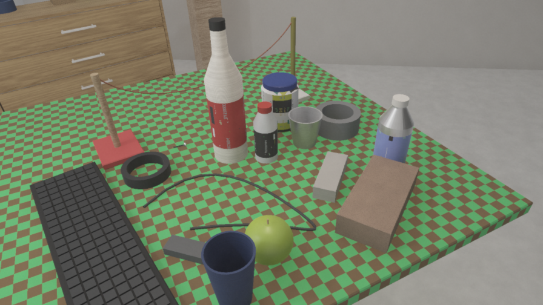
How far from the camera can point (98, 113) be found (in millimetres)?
1017

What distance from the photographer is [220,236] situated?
51.4 centimetres

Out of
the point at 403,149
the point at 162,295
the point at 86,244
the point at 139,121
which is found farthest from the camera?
the point at 139,121

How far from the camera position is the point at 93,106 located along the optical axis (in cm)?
104.9

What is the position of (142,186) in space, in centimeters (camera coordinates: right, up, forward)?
(-26.2, -6.8, 75.0)

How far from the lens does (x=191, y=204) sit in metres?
0.716

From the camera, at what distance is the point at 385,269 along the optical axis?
584 mm

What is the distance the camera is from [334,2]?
2.693m

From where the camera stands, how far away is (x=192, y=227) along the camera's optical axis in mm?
659

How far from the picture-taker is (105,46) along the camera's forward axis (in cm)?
188.9

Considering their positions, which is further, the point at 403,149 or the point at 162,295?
the point at 403,149

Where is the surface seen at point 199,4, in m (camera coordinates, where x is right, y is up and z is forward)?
(-0.458, 0.938, 2.347)

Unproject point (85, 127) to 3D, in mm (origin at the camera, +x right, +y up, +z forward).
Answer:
(-479, 63, 956)

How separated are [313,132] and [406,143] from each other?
0.656 ft

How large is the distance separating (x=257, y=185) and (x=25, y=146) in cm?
58.7

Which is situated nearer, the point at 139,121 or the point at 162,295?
the point at 162,295

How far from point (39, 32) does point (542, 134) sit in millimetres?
2651

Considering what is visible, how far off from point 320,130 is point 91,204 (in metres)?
0.516

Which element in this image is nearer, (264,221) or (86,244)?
(264,221)

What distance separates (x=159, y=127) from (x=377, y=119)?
0.561 m

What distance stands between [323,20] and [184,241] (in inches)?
98.47

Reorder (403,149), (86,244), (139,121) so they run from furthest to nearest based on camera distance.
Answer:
1. (139,121)
2. (403,149)
3. (86,244)

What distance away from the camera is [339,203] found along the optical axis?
2.318ft
